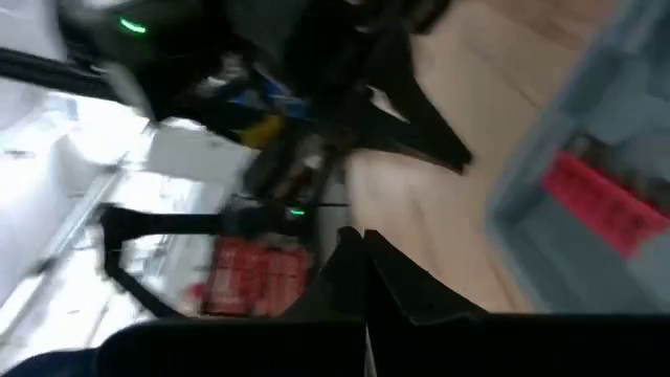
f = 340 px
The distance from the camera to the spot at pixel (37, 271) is 297.5 cm.
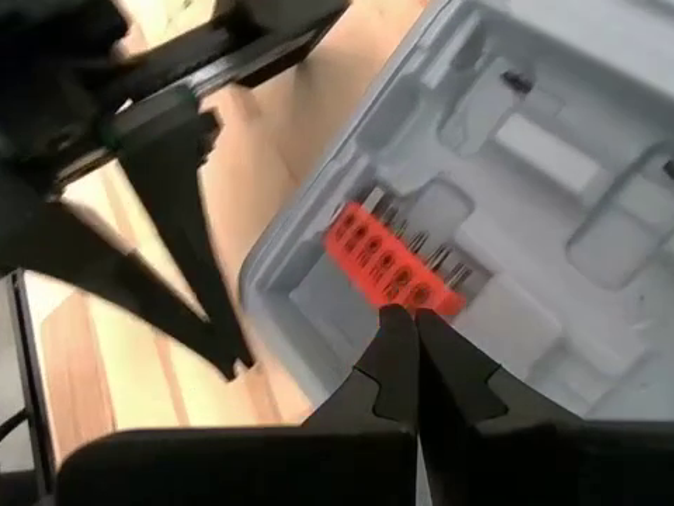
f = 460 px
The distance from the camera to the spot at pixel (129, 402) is 21.3 cm.
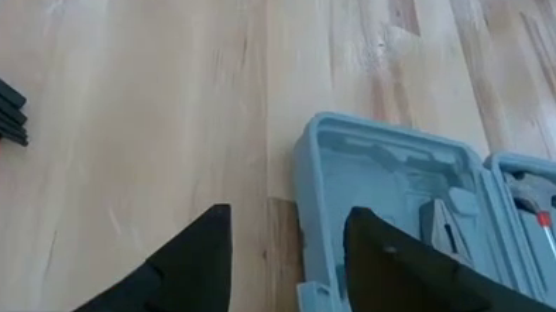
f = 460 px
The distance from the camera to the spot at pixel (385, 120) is 28.4 cm.
